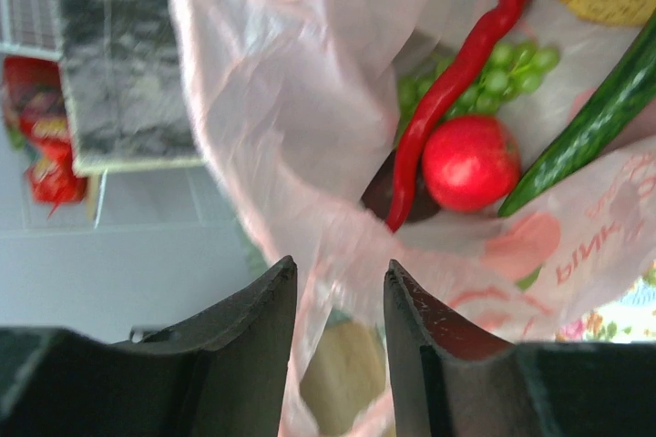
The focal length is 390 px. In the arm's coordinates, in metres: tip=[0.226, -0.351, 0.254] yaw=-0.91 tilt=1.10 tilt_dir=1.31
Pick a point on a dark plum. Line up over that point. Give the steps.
Dark plum: pixel (382, 195)
Spot straight below the gripper: (566, 229)
Offset right in the picture ≈ -0.149 m
Offset up in the picture ≈ 0.020 m
Picture right, in the arm's axes = (cos(yaw), sin(yaw)) = (cos(-0.91), sin(-0.91)) = (0.614, -0.790)
Picture up, in the arm's axes = (-sin(yaw), cos(yaw)) = (0.790, 0.614)
Move = offset right * picture right + offset up * picture up = -0.149 * (0.614, -0.790) + 0.020 * (0.790, 0.614) = (-0.076, 0.130) m
Target = tip + move = (0.226, -0.351) + (-0.076, 0.130) = (0.150, -0.221) m
Length of the move = sqrt((-0.076)^2 + 0.130^2) = 0.151 m
Lined up already (within 0.02 m)? 0.151 >= 0.02, so no
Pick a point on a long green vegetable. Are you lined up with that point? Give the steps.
Long green vegetable: pixel (609, 101)
Spot straight below the gripper: (566, 229)
Offset right in the picture ≈ 0.021 m
Offset up in the picture ≈ 0.086 m
Picture right, in the arm's axes = (cos(yaw), sin(yaw)) = (cos(-0.91), sin(-0.91)) = (0.614, -0.790)
Picture up, in the arm's axes = (-sin(yaw), cos(yaw)) = (0.790, 0.614)
Move = offset right * picture right + offset up * picture up = 0.021 * (0.614, -0.790) + 0.086 * (0.790, 0.614) = (0.081, 0.036) m
Target = tip + move = (0.226, -0.351) + (0.081, 0.036) = (0.307, -0.315) m
Length of the move = sqrt(0.081^2 + 0.036^2) = 0.089 m
Lined up (within 0.02 m)? 0.089 >= 0.02, so no
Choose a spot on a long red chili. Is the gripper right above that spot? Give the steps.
Long red chili: pixel (446, 91)
Spot straight below the gripper: (566, 229)
Offset right in the picture ≈ -0.093 m
Offset up in the picture ≈ 0.107 m
Picture right, in the arm's axes = (cos(yaw), sin(yaw)) = (cos(-0.91), sin(-0.91)) = (0.614, -0.790)
Picture up, in the arm's axes = (-sin(yaw), cos(yaw)) = (0.790, 0.614)
Move = offset right * picture right + offset up * picture up = -0.093 * (0.614, -0.790) + 0.107 * (0.790, 0.614) = (0.027, 0.139) m
Target = tip + move = (0.226, -0.351) + (0.027, 0.139) = (0.253, -0.212) m
Length of the move = sqrt(0.027^2 + 0.139^2) = 0.142 m
Lined up (within 0.02 m)? 0.142 >= 0.02, so no
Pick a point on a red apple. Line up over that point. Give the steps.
Red apple: pixel (470, 163)
Spot straight below the gripper: (566, 229)
Offset right in the picture ≈ -0.061 m
Offset up in the picture ≈ 0.046 m
Picture right, in the arm's axes = (cos(yaw), sin(yaw)) = (cos(-0.91), sin(-0.91)) = (0.614, -0.790)
Picture up, in the arm's axes = (-sin(yaw), cos(yaw)) = (0.790, 0.614)
Move = offset right * picture right + offset up * picture up = -0.061 * (0.614, -0.790) + 0.046 * (0.790, 0.614) = (-0.001, 0.076) m
Target = tip + move = (0.226, -0.351) + (-0.001, 0.076) = (0.225, -0.275) m
Length of the move = sqrt((-0.001)^2 + 0.076^2) = 0.076 m
Lined up already (within 0.02 m)? 0.076 >= 0.02, so no
